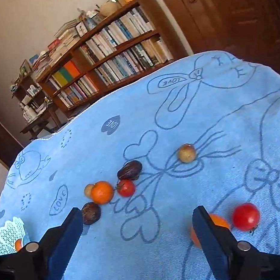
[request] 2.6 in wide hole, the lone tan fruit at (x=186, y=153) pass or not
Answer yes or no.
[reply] Yes.
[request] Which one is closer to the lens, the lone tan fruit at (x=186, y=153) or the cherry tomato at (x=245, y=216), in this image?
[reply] The cherry tomato.
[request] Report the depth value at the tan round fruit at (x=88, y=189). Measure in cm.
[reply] About 31.4 cm.
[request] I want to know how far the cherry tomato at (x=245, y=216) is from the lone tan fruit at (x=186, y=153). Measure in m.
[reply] About 0.126 m.
